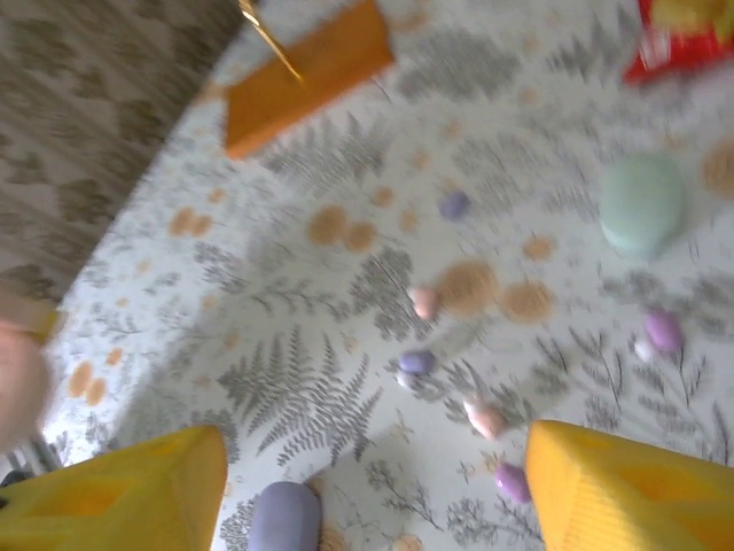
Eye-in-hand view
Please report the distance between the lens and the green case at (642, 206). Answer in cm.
24.4 cm

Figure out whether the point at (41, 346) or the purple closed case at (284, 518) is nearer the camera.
The point at (41, 346)

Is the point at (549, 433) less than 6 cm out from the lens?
No

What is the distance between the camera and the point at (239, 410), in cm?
35.7 cm

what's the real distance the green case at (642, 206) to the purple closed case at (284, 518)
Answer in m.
0.276 m

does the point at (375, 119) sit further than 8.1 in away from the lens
Yes

